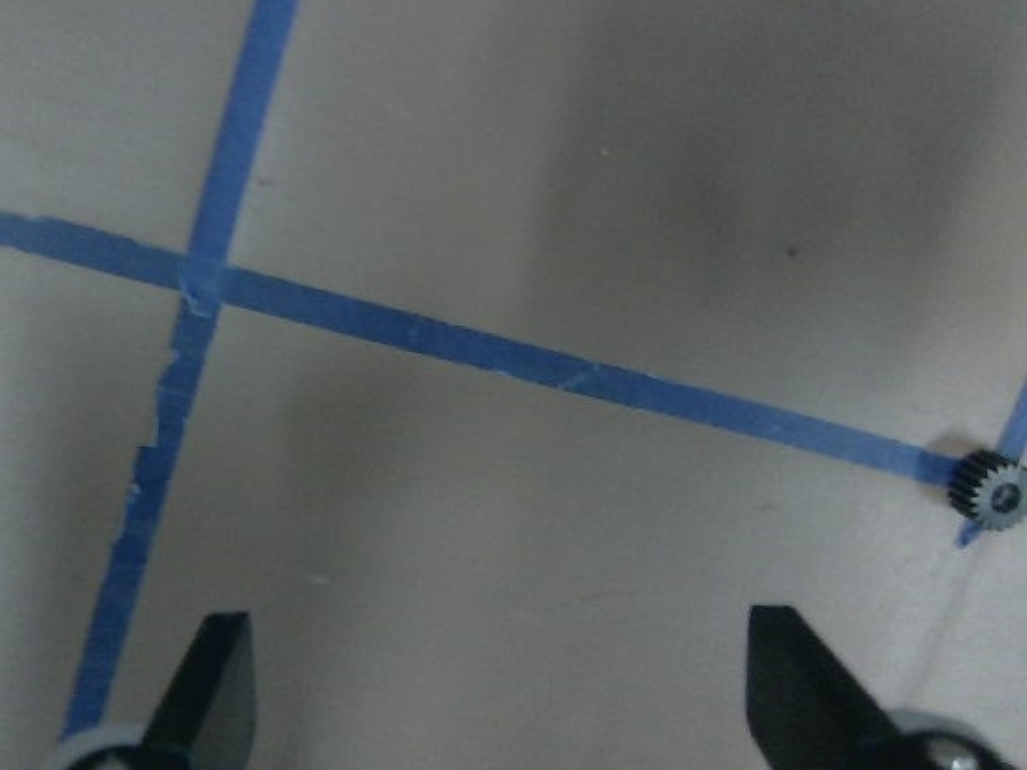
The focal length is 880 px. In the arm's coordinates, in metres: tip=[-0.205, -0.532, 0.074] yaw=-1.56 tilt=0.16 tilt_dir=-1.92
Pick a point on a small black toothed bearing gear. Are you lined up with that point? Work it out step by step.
Small black toothed bearing gear: pixel (986, 490)
Spot straight below the gripper: (429, 482)
Error right in the picture ≈ 0.170 m
Error up in the picture ≈ -0.017 m
Picture right, in the arm's axes = (cos(yaw), sin(yaw)) = (cos(-1.56), sin(-1.56)) = (0.011, -1.000)
Picture up, in the arm's axes = (-sin(yaw), cos(yaw)) = (1.000, 0.011)
Move = error right · picture right + error up · picture up = 0.170 · (0.011, -1.000) + (-0.017) · (1.000, 0.011) = (-0.015, -0.170) m
Target = tip + move = (-0.205, -0.532) + (-0.015, -0.170) = (-0.220, -0.702) m
Distance to move = √((-0.015)² + (-0.170)²) = 0.171 m
Lined up (within 0.02 m)? 0.171 ≥ 0.02, so no
